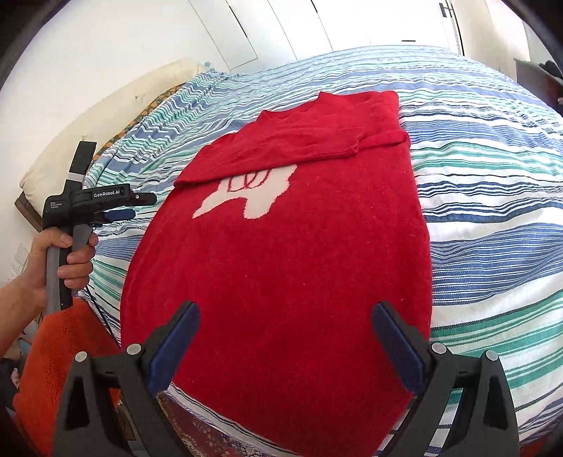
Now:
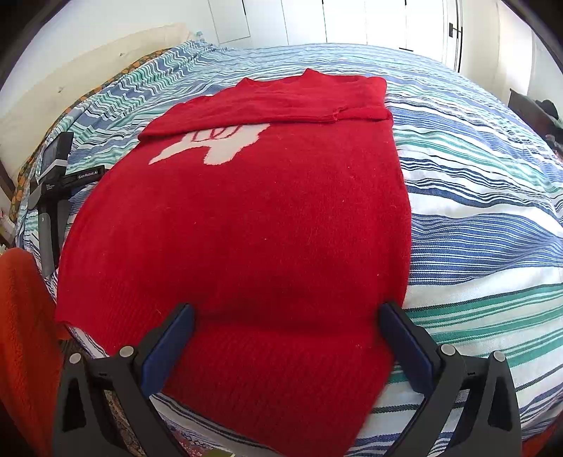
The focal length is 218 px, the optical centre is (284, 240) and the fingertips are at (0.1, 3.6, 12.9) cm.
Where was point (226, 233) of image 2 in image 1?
[274, 284]
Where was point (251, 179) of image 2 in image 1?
[288, 231]
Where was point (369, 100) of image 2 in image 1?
[384, 123]
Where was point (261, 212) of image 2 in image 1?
[298, 262]
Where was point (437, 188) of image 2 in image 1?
[454, 214]
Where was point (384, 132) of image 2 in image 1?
[402, 158]
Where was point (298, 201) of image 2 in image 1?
[328, 249]
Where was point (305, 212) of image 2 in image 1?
[335, 258]
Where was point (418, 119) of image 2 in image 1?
[433, 131]
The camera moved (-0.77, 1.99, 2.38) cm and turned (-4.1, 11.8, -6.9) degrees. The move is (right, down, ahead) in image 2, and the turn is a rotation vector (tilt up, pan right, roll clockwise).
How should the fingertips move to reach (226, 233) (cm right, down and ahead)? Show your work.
Same point in image 1: (274, 284)
Lens distortion: small
With the camera's turn undone = (274, 284) rotated by (4.1, -11.8, 6.9) degrees = (224, 265)
Disparity in y = 265 - 233 = 32 px
Pixels from centre = 265 - 240 = 25 px
Depth = (focal length * move down - pixels from centre * move ahead) / disparity = (218 * 1.99 - 25 * 2.38) / 32 = (433.82 - 59.5) / 32 = 374.32 / 32 = 11.7 cm
Right of the camera = (x - centre x) * depth / focal length = (226 - 284) * 11.7 / 218 = -3.1 cm
Down from the camera = (y - centre y) * depth / focal length = (233 - 240) * 11.7 / 218 = -0.4 cm
From the fingertips = (right, down, depth) - fingertips = (-3.1, -0.4, 11.7) - (0.1, 3.6, 12.9) = (-3.2, -4.0, -1.2) cm
If I closed now, would that point be between the fingertips? no
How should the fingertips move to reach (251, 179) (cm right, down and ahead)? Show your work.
Same point in image 1: (288, 231)
Lens distortion: too large to triangulate
Depth by eye: about 14.1 cm
Right of the camera: about -2.2 cm
Down from the camera: about -4.1 cm
From the fingertips = (right, down, depth) - fingertips = (-2.2, -4.1, 14.1) - (0.1, 3.6, 12.9) = (-2.3, -7.7, 1.2) cm
If I closed now, would that point be between the fingertips? no
